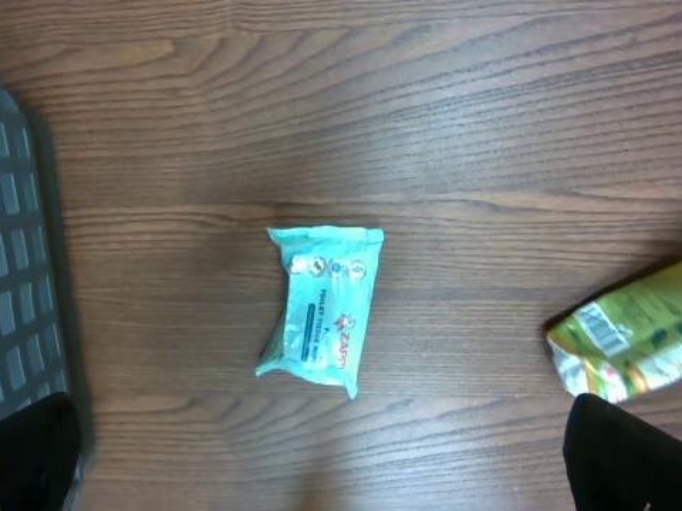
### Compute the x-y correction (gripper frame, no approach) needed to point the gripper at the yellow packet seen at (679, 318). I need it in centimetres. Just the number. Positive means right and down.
24.6, 10.1

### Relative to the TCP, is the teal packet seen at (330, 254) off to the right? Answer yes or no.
Yes

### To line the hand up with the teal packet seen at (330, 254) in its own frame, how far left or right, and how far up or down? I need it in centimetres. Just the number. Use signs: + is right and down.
1.1, 7.8

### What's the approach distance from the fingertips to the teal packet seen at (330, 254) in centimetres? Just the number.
23.8

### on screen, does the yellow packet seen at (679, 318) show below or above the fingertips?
Above

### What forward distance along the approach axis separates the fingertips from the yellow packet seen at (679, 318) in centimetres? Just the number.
18.8

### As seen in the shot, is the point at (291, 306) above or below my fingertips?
Above

